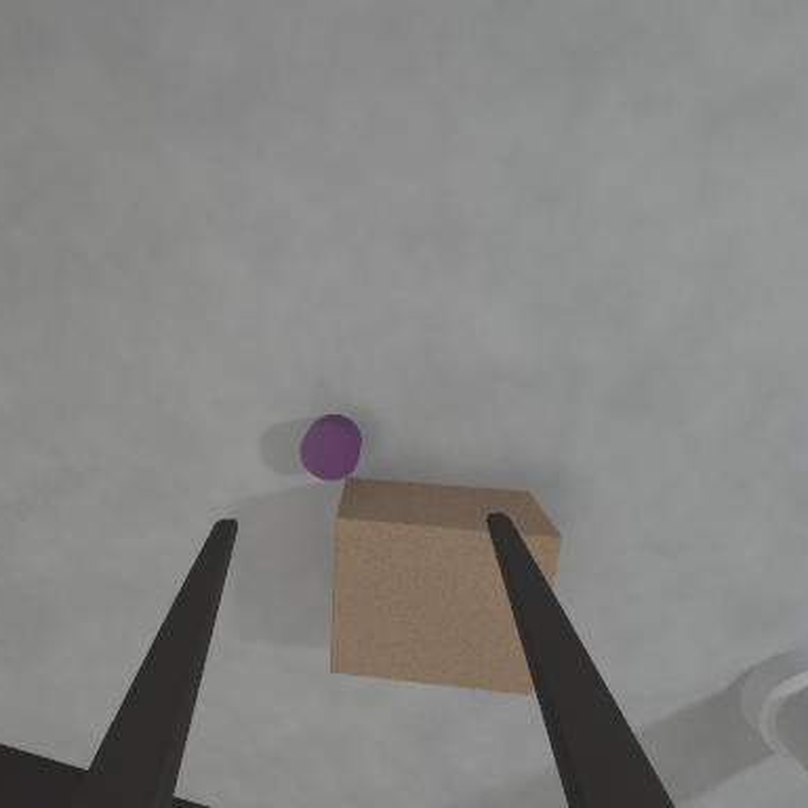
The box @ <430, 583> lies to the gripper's right.
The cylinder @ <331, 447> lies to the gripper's left.
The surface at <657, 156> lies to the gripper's right.
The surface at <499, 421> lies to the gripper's right.
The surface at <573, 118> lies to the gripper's right.
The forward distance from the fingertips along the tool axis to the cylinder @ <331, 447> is 0.112 m.
